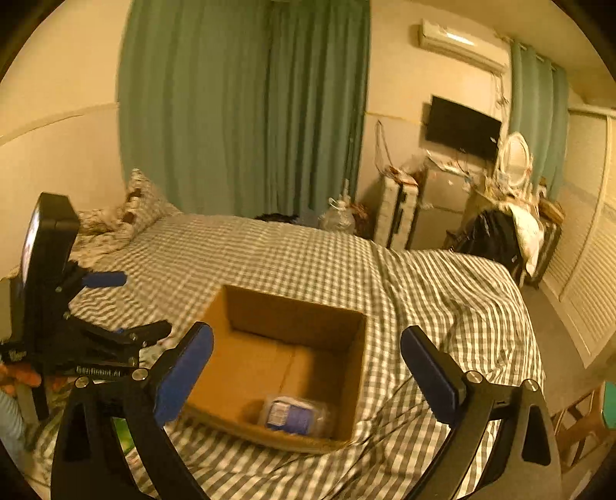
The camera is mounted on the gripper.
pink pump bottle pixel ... Can't see any pink pump bottle.
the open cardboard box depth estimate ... 346 mm.
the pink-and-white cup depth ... Not in this picture.
